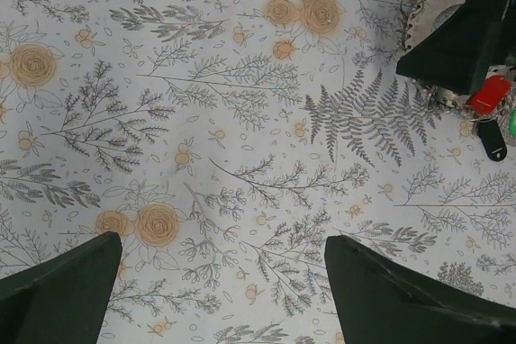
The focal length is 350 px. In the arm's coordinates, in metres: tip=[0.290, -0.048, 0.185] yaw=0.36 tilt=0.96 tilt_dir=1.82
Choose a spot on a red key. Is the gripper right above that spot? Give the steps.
Red key: at (484, 101)
Where the gripper would land: (196, 233)
Error right in the image ~ 0.292 m
Error up in the image ~ 0.134 m
Image right, in the arm's axes = (cos(yaw), sin(yaw)) = (cos(0.36), sin(0.36)) = (0.936, 0.352)
Image up, in the arm's axes = (-sin(yaw), cos(yaw)) = (-0.352, 0.936)
Move = error right * image right + error up * image up = 0.292 * (0.936, 0.352) + 0.134 * (-0.352, 0.936) = (0.226, 0.228) m
Target = tip + move = (0.290, -0.048) + (0.226, 0.228) = (0.516, 0.180) m
Distance to move = sqrt(0.226**2 + 0.228**2) = 0.321 m
Lined up (within 0.02 m)? 0.321 >= 0.02, so no
